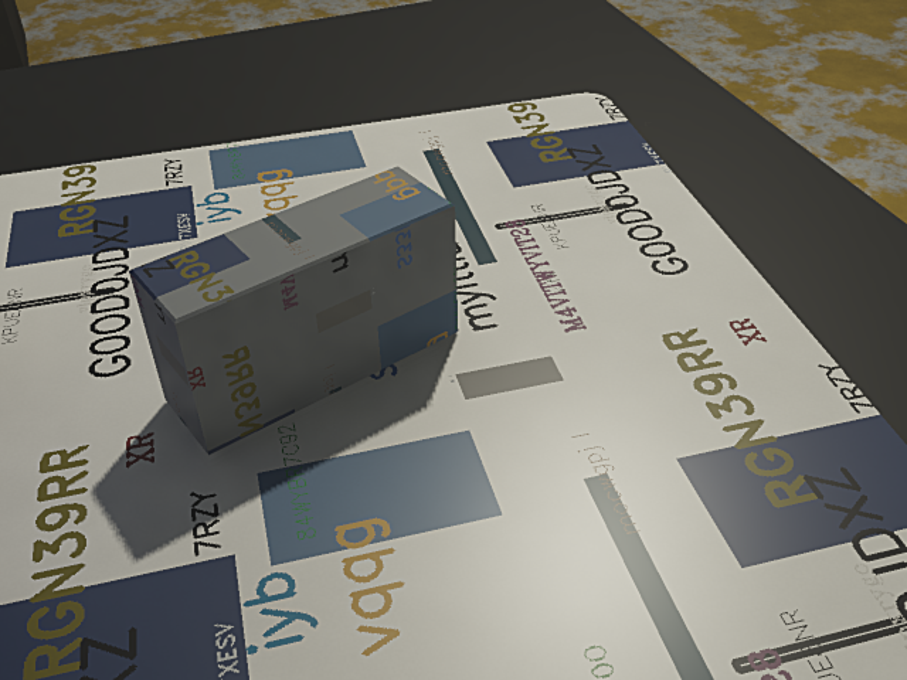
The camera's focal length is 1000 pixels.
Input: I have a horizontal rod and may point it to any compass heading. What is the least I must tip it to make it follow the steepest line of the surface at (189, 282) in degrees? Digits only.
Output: 0
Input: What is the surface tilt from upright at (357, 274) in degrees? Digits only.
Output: 0
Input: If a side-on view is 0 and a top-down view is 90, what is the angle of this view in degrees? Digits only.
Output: 40
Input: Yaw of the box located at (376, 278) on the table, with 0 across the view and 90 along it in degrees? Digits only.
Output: 37
